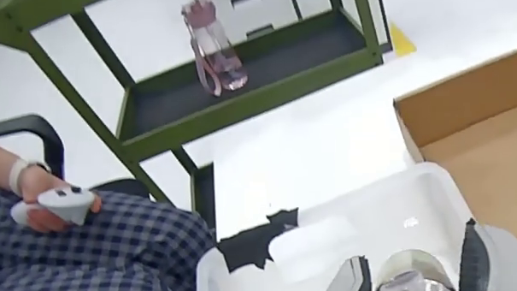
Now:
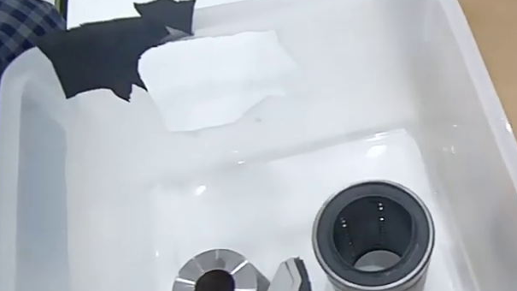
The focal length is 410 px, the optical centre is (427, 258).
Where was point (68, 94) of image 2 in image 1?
[230, 271]
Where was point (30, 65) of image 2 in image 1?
[211, 258]
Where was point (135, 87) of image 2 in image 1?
[267, 260]
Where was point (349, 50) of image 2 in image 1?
[391, 213]
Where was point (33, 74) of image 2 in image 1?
[213, 263]
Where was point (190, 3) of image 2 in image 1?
[295, 210]
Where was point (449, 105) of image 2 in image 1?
[458, 234]
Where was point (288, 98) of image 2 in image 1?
[357, 251]
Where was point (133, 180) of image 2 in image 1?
out of view
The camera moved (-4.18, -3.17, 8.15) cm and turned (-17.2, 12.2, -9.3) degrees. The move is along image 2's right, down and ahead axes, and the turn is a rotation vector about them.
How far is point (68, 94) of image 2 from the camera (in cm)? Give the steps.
Same point in image 1: (230, 271)
Lens distortion: too large to triangulate
Depth by eye ≈ 18.0 cm
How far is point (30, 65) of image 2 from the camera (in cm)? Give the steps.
Same point in image 1: (211, 258)
Lens distortion: too large to triangulate
Depth by eye ≈ 16.1 cm
